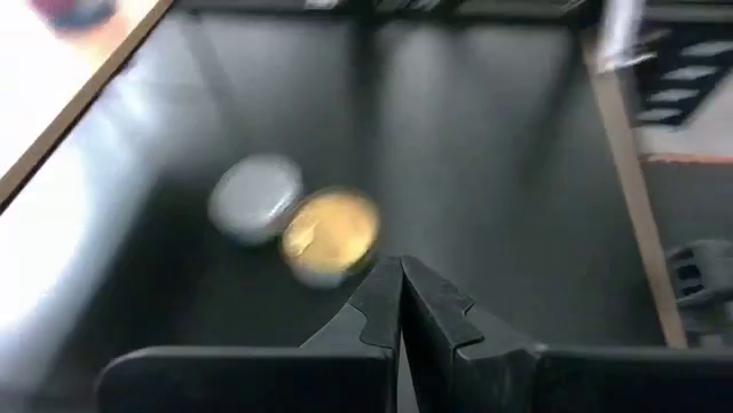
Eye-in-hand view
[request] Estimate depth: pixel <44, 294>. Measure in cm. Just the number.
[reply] 36.8
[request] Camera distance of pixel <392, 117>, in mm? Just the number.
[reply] 477
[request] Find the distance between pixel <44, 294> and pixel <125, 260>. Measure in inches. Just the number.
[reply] 3.2
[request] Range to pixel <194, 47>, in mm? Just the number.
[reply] 592
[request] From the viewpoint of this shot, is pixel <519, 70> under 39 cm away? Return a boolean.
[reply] false
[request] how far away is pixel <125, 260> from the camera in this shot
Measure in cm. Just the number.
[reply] 38.4
